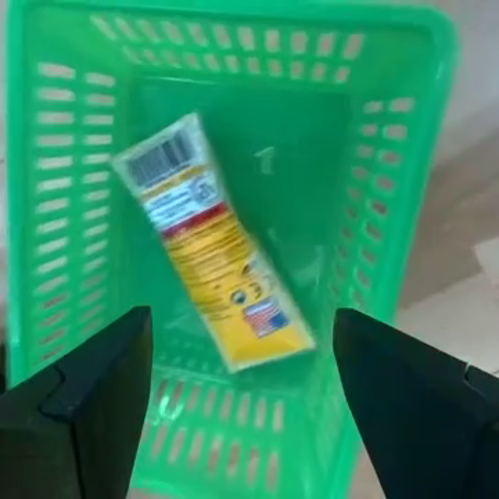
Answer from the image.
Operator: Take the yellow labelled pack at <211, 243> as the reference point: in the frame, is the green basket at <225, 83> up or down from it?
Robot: up
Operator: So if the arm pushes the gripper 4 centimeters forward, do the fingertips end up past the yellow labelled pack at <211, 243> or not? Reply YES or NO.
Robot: NO
